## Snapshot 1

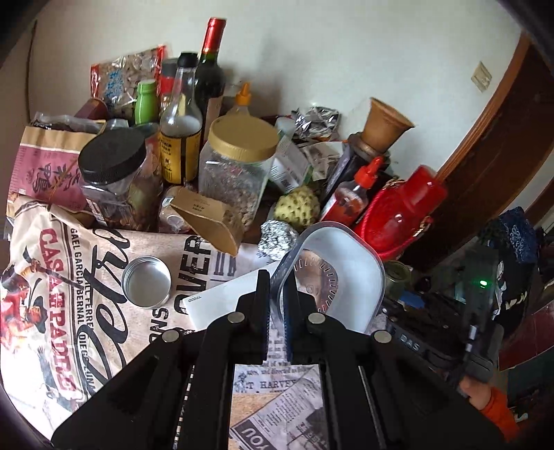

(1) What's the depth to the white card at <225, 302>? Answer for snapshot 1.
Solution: The white card at <225, 302> sits about 25.2cm away.
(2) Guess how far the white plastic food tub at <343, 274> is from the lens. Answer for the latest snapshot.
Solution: 13.1cm or so.
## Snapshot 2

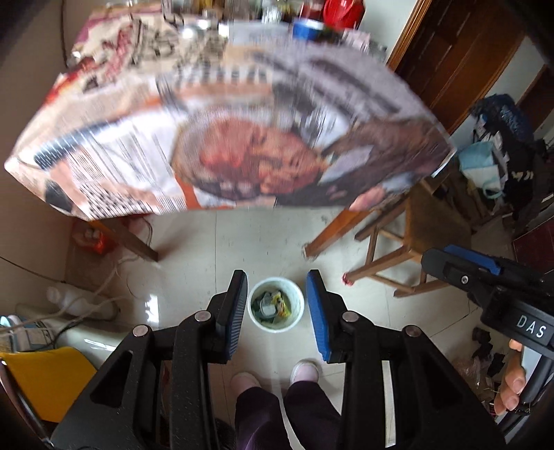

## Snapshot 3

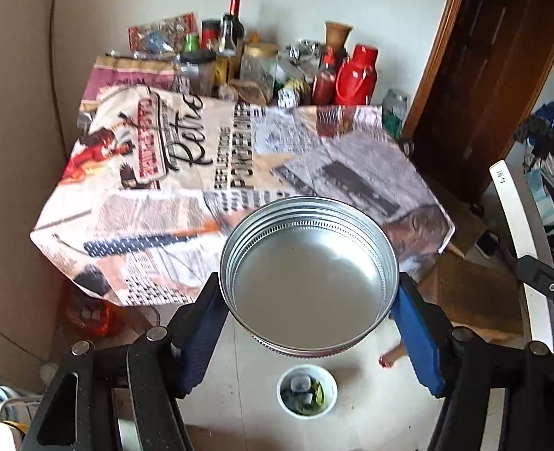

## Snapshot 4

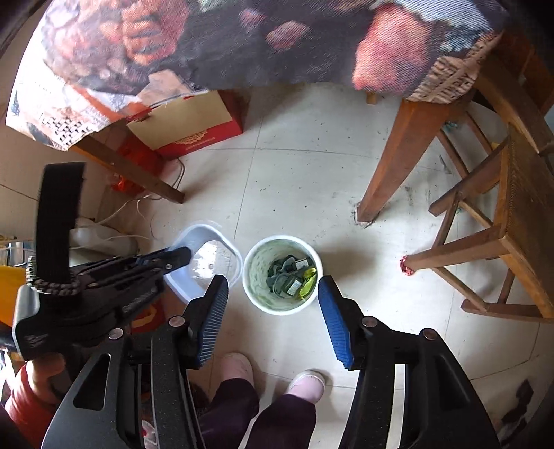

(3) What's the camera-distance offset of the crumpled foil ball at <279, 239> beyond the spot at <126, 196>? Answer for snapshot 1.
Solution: The crumpled foil ball at <279, 239> is farther by 7.4cm.
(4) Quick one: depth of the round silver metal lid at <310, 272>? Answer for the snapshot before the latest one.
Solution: The round silver metal lid at <310, 272> sits about 12.4cm away.
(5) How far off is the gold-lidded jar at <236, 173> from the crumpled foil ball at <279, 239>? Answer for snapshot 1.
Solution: It's about 10.5cm.
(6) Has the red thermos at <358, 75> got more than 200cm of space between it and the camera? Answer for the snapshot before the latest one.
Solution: No.
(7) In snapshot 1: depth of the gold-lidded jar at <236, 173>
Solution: Somewhere near 24.5cm.
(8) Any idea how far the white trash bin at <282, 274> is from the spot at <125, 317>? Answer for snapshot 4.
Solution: roughly 52.7cm
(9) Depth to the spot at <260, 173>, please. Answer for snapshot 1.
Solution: Somewhere near 25.8cm.
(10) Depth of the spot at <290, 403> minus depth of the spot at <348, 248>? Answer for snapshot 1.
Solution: Depth difference is 7.1cm.
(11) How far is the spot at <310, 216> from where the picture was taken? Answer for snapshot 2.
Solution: Approximately 99.4cm.
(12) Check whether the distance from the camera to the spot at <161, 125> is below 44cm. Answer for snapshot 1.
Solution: Yes.
